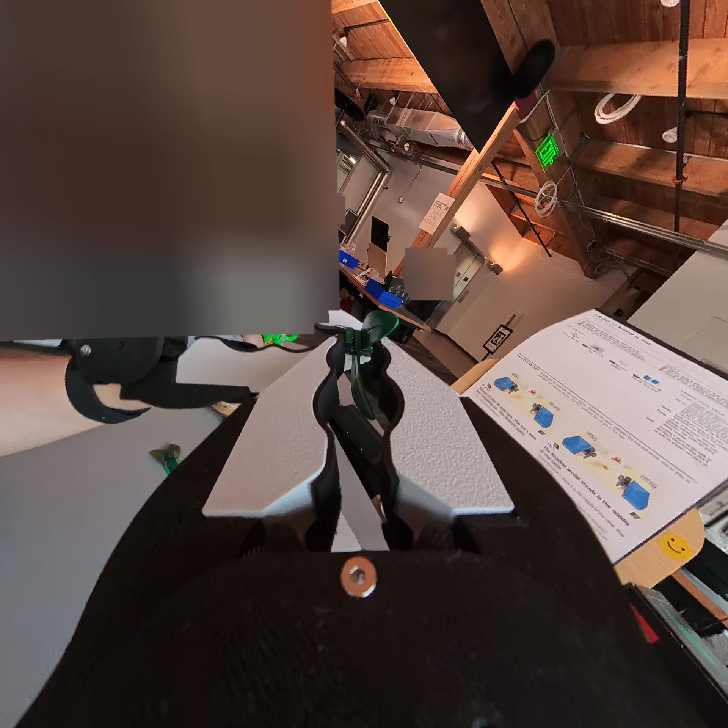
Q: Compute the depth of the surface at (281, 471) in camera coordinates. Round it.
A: I'd estimate 3in.
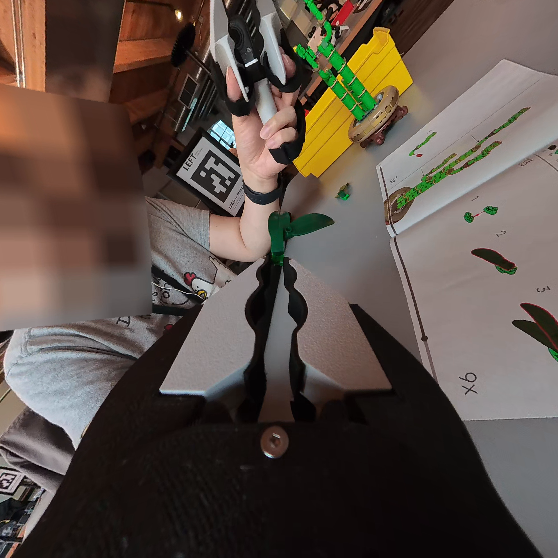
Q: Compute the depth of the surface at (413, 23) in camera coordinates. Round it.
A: I'd estimate 129in.
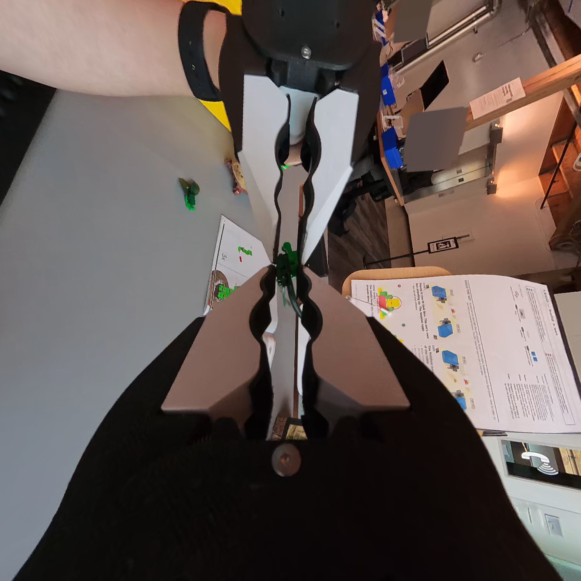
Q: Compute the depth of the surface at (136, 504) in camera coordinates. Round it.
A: I'd estimate 2in.
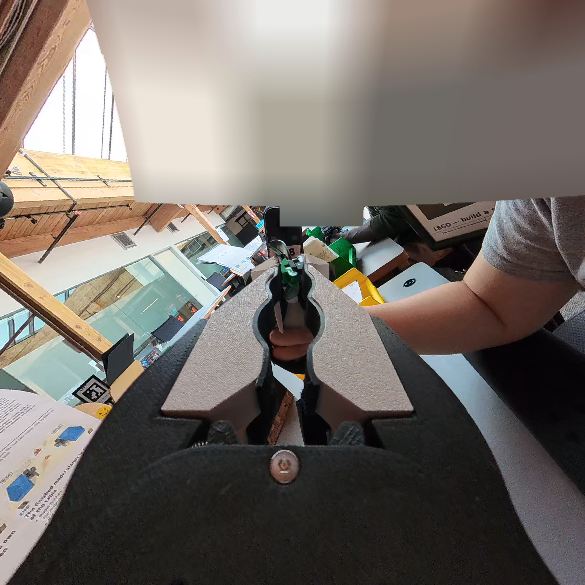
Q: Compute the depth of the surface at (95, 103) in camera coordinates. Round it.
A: I'd estimate 161in.
